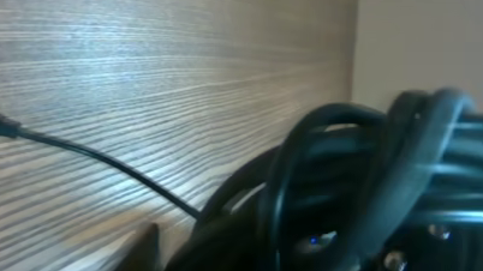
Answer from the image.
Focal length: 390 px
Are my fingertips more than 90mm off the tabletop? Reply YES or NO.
YES
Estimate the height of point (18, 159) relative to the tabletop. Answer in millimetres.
0
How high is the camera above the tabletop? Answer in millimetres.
254
